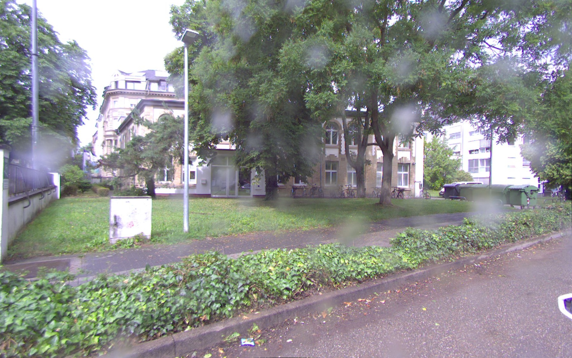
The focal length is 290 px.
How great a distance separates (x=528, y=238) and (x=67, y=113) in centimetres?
3175

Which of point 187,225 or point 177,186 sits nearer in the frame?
point 187,225

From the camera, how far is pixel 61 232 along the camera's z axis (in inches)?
255

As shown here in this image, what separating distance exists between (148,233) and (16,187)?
4.10m

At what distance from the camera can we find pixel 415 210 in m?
12.9

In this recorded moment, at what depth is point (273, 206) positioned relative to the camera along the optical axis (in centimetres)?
1434

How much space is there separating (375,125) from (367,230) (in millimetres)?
5440

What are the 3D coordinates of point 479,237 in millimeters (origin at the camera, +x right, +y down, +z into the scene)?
(4180, 1176, 6399)

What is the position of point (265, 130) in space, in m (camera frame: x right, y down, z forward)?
(-0.85, -1.81, 10.86)

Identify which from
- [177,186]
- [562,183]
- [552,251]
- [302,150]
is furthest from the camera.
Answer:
[562,183]

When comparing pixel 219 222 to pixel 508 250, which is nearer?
pixel 508 250

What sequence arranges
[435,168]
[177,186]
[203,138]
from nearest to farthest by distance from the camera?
1. [203,138]
2. [177,186]
3. [435,168]

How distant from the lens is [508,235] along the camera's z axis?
6.87 metres

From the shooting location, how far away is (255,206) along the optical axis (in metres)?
14.1

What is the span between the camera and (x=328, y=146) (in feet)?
88.9

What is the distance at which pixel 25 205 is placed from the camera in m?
7.78

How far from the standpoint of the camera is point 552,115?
855cm

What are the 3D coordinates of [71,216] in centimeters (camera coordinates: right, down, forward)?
(-700, 110, 948)

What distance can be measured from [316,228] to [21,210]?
24.9 ft

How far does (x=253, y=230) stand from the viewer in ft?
26.2

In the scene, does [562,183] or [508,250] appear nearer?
[508,250]

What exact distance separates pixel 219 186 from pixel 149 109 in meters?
8.46

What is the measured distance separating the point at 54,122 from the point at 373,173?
2715 centimetres
